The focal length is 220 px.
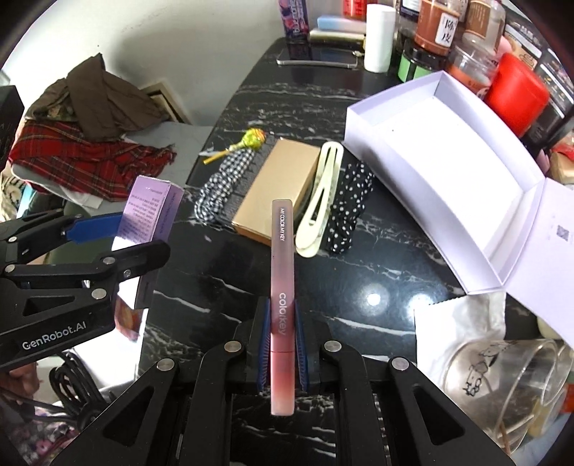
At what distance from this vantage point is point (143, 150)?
0.61 meters

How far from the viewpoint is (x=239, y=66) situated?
0.47 m

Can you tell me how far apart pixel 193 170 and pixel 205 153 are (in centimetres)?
2.8

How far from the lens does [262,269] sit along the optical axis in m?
0.21

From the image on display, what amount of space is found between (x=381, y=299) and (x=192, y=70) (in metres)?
0.77

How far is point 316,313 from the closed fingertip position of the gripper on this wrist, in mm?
73

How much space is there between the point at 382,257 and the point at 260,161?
15.5cm

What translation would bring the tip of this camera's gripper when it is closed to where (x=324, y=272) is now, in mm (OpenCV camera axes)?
(38, -11, 71)

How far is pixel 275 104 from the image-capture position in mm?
267

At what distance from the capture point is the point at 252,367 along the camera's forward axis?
0.07m

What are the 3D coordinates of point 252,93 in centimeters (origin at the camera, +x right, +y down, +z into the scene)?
(-4.7, -23.6, 28.4)

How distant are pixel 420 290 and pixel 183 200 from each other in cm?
28.0

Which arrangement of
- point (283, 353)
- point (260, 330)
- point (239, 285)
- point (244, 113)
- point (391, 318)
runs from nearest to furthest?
point (260, 330) < point (283, 353) < point (391, 318) < point (239, 285) < point (244, 113)

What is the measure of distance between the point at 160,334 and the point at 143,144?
2.349ft

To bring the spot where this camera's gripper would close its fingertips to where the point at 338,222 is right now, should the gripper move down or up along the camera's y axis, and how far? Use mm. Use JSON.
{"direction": "up", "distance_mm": 56}

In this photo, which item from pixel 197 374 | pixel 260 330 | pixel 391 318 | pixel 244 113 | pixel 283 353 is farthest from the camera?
pixel 244 113

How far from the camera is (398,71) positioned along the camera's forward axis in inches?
10.24

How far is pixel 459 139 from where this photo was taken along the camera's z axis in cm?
20.7

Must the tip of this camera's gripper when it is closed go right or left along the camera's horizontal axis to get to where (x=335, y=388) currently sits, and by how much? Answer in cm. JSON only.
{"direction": "right", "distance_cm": 1.7}

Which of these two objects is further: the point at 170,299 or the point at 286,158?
the point at 170,299

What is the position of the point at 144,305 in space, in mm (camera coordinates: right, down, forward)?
(-93, 41, 124)

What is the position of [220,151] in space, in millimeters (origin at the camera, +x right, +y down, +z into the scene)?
(-79, -119, 257)

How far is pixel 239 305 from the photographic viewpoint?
204 millimetres

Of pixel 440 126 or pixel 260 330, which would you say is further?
pixel 440 126

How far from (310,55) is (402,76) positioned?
169 mm

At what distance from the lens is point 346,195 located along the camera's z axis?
0.628 ft
